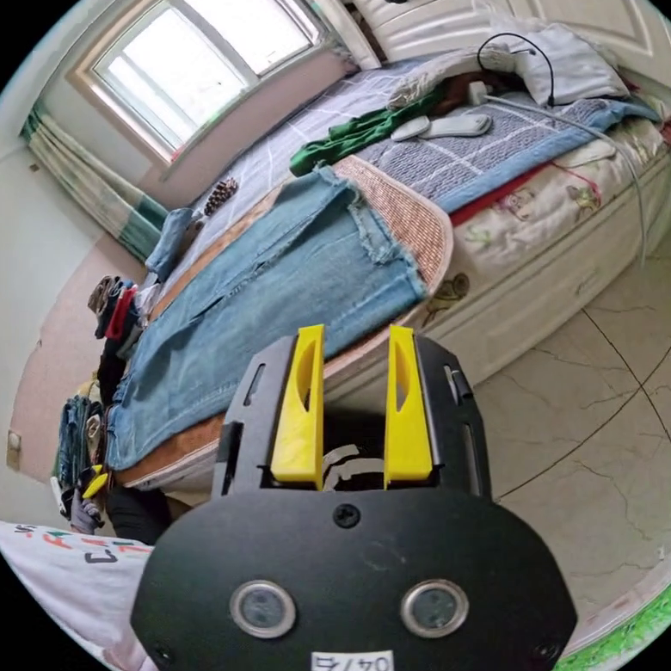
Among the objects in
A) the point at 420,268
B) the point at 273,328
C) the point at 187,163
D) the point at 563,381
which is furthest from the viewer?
the point at 187,163

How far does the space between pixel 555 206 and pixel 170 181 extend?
2988 millimetres

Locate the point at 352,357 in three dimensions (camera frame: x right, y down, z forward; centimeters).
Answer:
(2.0, 2.6, 28.7)

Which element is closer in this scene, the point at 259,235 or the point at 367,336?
the point at 367,336

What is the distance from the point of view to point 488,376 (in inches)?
26.51

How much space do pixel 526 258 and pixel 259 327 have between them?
1.421ft

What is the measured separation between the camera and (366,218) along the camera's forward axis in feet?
1.261

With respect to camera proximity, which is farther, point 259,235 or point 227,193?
point 227,193

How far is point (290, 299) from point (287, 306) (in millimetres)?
13

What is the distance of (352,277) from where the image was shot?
13.61 inches

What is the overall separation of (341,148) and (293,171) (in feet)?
0.530

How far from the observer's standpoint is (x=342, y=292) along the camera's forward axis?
345mm

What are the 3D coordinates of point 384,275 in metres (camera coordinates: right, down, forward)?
(0.066, -0.081, 0.314)

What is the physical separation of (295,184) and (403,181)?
0.346 meters

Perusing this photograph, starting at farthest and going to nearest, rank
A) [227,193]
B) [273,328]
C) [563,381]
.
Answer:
1. [227,193]
2. [563,381]
3. [273,328]

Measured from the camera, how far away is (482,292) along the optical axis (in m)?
0.269

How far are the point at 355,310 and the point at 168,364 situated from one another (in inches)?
22.55

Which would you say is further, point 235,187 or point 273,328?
point 235,187

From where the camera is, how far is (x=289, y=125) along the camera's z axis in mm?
1505

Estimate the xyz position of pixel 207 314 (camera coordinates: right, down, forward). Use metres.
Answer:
(-0.325, -0.052, 0.570)

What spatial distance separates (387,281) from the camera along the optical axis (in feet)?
1.004

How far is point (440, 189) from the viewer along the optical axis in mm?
324

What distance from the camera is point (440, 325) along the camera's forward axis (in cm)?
28.9
